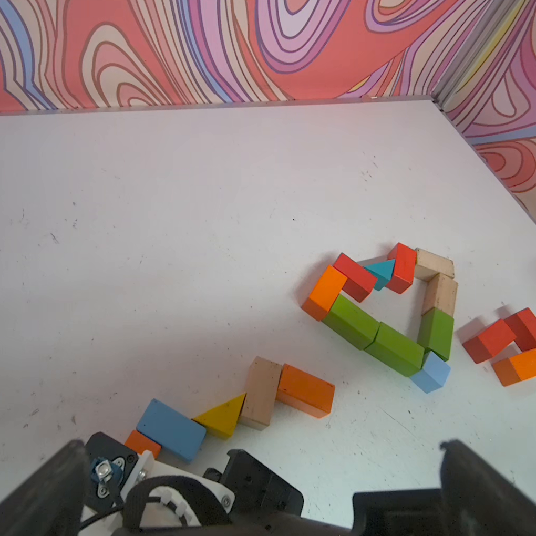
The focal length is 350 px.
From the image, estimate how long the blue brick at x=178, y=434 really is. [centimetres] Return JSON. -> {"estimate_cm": 5.8}
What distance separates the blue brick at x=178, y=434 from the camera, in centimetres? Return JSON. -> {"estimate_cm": 32.0}
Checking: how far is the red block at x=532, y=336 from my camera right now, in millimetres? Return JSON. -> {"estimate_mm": 488}
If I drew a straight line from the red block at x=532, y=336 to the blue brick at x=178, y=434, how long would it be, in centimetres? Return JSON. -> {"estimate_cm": 48.3}
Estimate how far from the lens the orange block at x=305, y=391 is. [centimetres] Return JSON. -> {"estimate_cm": 36.8}
